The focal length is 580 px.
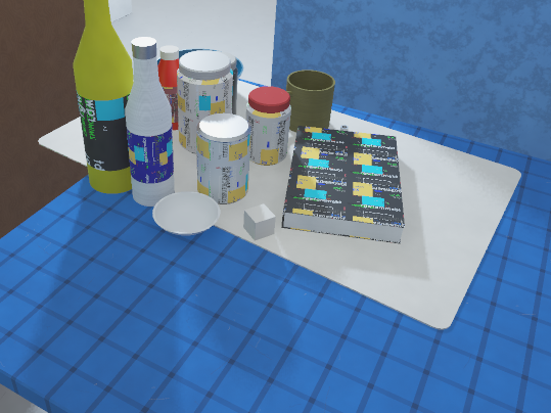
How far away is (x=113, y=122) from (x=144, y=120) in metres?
0.06

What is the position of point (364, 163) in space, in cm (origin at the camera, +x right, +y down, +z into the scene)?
(13.2, -6.5, 87.7)

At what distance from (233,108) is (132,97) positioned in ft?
0.92

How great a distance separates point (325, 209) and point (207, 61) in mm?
284

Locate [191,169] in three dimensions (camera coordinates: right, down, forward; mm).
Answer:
(-129, -57, 883)

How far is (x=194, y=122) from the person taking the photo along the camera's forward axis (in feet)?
2.87

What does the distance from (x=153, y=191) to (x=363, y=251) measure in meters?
0.29

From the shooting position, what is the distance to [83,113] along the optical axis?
75.1 cm

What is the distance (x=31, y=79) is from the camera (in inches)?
45.38

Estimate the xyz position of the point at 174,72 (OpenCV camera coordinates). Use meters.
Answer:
(-0.162, -0.214, 0.910)

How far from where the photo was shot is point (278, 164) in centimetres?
91.0

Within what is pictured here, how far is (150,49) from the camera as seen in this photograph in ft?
2.23

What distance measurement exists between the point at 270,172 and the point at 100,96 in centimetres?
28.6

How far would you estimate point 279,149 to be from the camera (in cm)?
88.7

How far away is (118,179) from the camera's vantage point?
80.8cm

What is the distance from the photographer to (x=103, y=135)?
76.0cm

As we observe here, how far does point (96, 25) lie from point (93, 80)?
68mm

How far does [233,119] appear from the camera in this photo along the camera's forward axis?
79.2 cm
